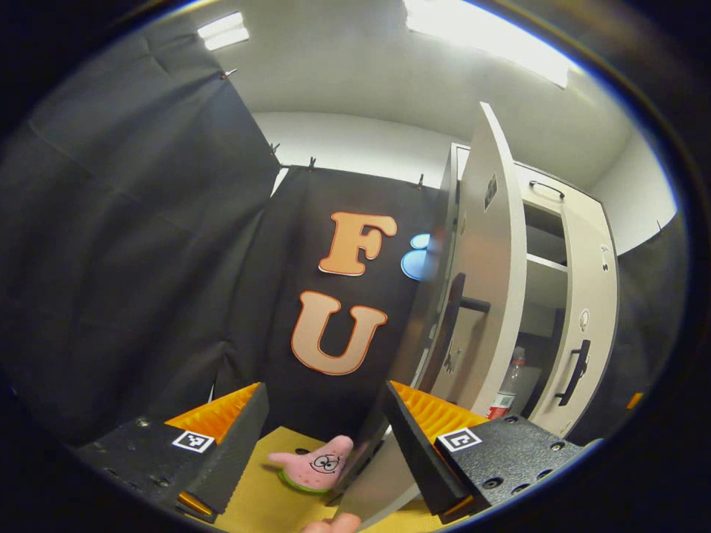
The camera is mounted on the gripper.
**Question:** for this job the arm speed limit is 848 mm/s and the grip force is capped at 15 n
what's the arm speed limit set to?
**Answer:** 848 mm/s

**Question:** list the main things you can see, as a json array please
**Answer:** ["gripper jaws", "white cabinet", "pink starfish toy", "plastic bottle", "letter f", "letter u", "black backdrop", "ceiling lights"]

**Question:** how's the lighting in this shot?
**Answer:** bright, from overhead ceiling lights

**Question:** Of the two, pixel (378, 352) and pixel (256, 201), which one is farther back?
**Answer:** pixel (256, 201)

**Question:** What's the z-distance of the red label at (497, 411) from the camera?
**Answer:** about 335 mm

**Question:** What distance separates the red label at (497, 411) from pixel (378, 352)?
**Answer:** about 492 mm

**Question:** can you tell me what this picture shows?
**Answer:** a fisheye view past two gripper jaws of a white cabinet with its door open, a pink cartoon starfish toy, and big letters on a black backdrop.

**Question:** Pixel (224, 166) is how far from the camera?
**Answer:** about 654 mm

